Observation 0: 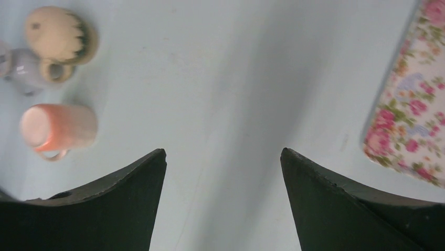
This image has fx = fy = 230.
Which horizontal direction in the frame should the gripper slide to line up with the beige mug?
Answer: Left.
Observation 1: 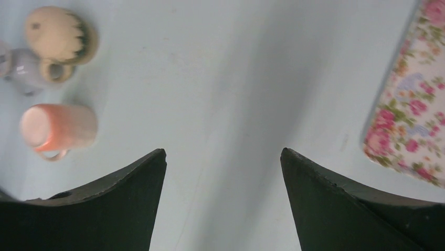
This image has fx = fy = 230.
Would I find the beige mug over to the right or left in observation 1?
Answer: Left.
